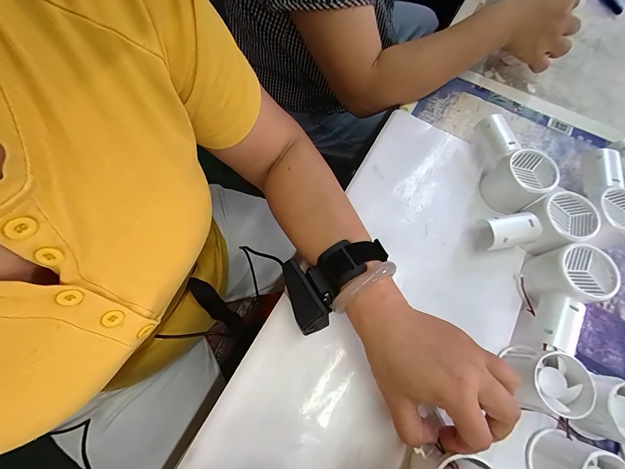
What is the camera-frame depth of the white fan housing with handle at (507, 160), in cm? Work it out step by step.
Opposite edges: (500, 114), (500, 213)
True span across the view ≈ 11.9 cm
Apparent span = 213 − 114 = 99 px
Focal length ≈ 290 px
Distance from the camera = focal length × true span ÷ apparent span = 290 × 11.9 ÷ 99 = 34.9 cm
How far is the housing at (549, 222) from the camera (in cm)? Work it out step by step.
Opposite edges: (486, 247), (600, 215)
True span across the view ≈ 12.9 cm
Apparent span = √((600 − 486)² + (247 − 215)²) = 118 px
Distance from the camera = focal length × true span ÷ apparent span = 290 × 12.9 ÷ 118 = 31.7 cm
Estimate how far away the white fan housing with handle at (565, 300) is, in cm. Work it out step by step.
Opposite edges: (571, 243), (571, 355)
True span across the view ≈ 11.4 cm
Apparent span = 355 − 243 = 112 px
Distance from the camera = focal length × true span ÷ apparent span = 290 × 11.4 ÷ 112 = 29.5 cm
